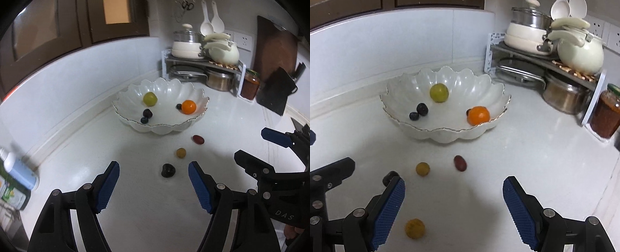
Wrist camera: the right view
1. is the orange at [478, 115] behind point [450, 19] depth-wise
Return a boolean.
false
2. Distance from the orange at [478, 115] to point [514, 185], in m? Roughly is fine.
0.25 metres
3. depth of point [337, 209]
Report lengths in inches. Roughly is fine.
7 inches
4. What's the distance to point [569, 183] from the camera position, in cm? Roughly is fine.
26 centimetres
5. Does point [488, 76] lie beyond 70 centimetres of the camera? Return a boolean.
false
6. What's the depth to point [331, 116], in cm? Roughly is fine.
37 centimetres
